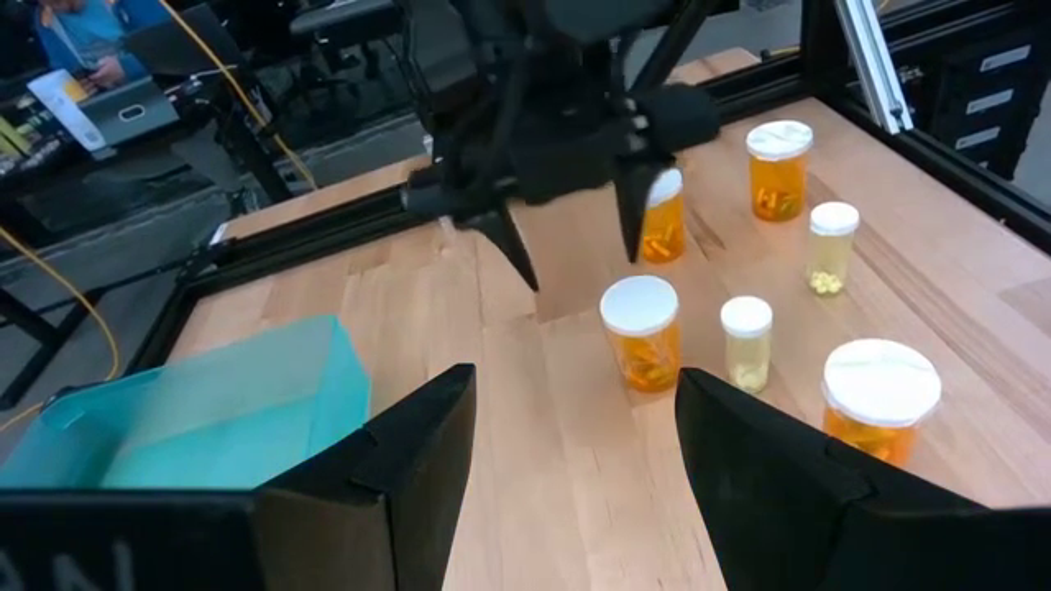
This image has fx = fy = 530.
Question: If the gripper fingers can only open to 20 millimetres, is the small medicine bottle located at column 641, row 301 too wide to fit between them?
Answer: yes

Question: If the robot picked up the small medicine bottle, would it need to carry it left or right to reach the white cap located at column 881, row 378?
Answer: right

